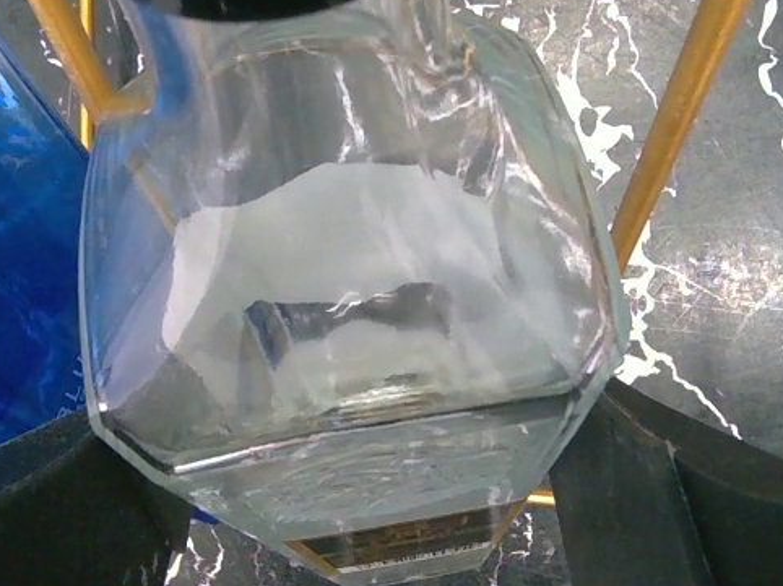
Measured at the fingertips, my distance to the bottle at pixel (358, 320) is 69mm.
